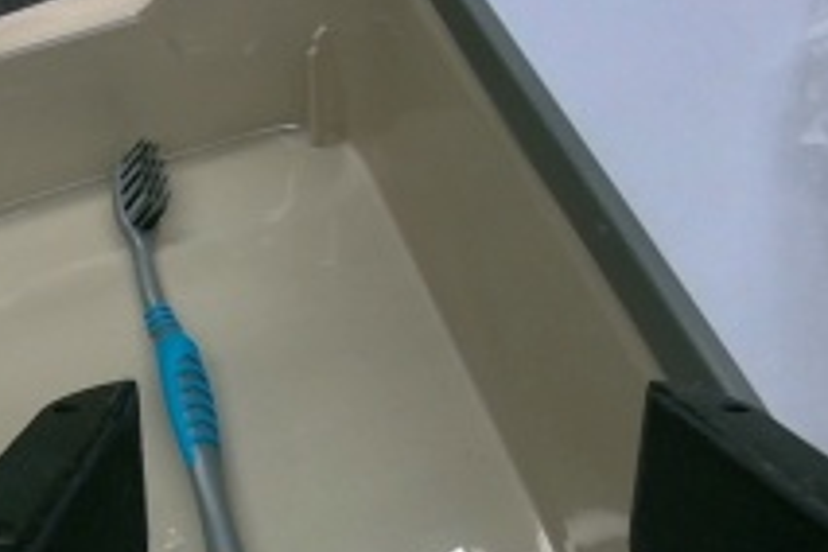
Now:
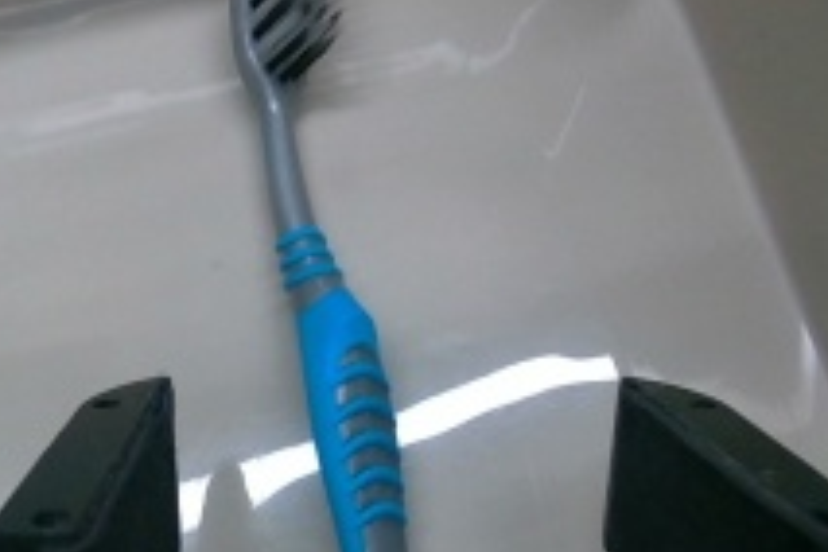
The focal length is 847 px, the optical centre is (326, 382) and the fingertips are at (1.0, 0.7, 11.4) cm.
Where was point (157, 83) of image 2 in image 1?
[73, 242]
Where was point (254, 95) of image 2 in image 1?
[127, 240]
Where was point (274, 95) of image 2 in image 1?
[138, 238]
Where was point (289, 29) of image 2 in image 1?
[143, 202]
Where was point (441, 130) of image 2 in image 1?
[238, 249]
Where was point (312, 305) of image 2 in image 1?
[164, 341]
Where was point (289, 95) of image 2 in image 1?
[148, 237]
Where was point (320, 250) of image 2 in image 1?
[167, 314]
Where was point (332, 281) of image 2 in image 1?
[173, 327]
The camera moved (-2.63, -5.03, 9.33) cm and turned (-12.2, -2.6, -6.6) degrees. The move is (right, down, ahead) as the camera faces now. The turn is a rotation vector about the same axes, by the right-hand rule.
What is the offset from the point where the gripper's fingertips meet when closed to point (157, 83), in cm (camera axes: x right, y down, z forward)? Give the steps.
Match in image 1: (73, 242)
Lens distortion: small
With the camera's turn undone = (73, 242) rotated by (12.2, 2.6, 6.6) degrees = (129, 22)
Disparity in y = 22 − 83 = -61 px
Pixels from centre = 22 − 382 = -360 px
Depth = (focal length × move down − pixels from centre × move ahead) / disparity = (847 × (-5.03) − (-360) × 9.33) / (-61) = (-4260.41 − (-3358.8)) / (-61) = -901.61 / (-61) = 14.8 cm
Right of the camera = (x − centre x) × depth / focal length = (157 − 326) × 14.8 / 847 = -3.0 cm
Down from the camera = (y − centre y) × depth / focal length = (83 − 382) × 14.8 / 847 = -5.2 cm
Offset = (right, down, depth) − fingertips = (-3.0, -5.2, 14.8) − (1.0, 0.7, 11.4) = (-4.0, -5.9, 3.4) cm
If I closed now, would that point be between the fingertips? no
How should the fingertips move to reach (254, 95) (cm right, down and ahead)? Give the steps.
Match in image 1: (127, 240)
Lens distortion: small
With the camera's turn undone = (127, 240) rotated by (12.2, 2.6, 6.6) degrees = (185, 26)
Disparity in x = 185 − 254 = -69 px
Pixels from centre = 185 − 326 = -141 px
Depth = (focal length × move right − pixels from centre × move ahead) / disparity = (847 × (-2.63) − (-141) × 9.33) / (-69) = (-2227.61 − (-1315.53)) / (-69) = -912.08 / (-69) = 13.2 cm
Right of the camera = (x − centre x) × depth / focal length = (254 − 326) × 13.2 / 847 = -1.1 cm
Down from the camera = (y − centre y) × depth / focal length = (95 − 382) × 13.2 / 847 = -4.5 cm
Offset = (right, down, depth) − fingertips = (-1.1, -4.5, 13.2) − (1.0, 0.7, 11.4) = (-2.1, -5.2, 1.8) cm
If I closed now, would that point be between the fingertips? no
